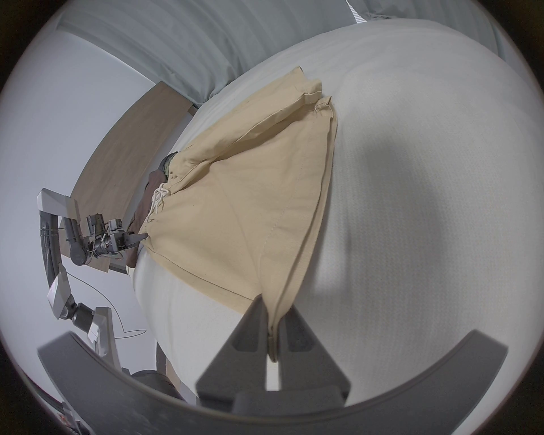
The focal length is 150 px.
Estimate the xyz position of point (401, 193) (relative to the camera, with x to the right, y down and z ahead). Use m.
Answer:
(0.089, -0.016, 0.079)

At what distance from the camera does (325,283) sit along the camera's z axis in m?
0.091

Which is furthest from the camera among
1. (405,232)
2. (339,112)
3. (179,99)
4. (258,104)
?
(179,99)

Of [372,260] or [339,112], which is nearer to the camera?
[372,260]

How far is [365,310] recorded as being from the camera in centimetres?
7.0

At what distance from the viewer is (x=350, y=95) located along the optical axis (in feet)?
0.444

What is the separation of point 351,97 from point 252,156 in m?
0.147

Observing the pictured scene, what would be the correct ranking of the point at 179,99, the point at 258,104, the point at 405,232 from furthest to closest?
1. the point at 179,99
2. the point at 258,104
3. the point at 405,232

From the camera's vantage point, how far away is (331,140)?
12.6 centimetres

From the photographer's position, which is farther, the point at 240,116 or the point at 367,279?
the point at 240,116

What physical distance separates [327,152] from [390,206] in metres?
0.071

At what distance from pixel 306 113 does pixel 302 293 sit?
19.2 cm

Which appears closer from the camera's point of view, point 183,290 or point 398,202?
point 398,202

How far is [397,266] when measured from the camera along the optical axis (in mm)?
68

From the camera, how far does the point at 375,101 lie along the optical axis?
0.112 m

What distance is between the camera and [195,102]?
1.037 m

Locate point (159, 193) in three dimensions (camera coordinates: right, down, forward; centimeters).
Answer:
(-30.8, -6.7, 34.3)

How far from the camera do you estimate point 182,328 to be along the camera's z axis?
157mm

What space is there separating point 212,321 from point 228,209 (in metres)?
0.129

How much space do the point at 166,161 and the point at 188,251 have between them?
0.535 m

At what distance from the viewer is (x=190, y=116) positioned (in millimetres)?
1056

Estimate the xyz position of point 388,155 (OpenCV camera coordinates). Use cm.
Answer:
(9.3, -5.0, 9.2)

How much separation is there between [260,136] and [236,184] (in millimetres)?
75
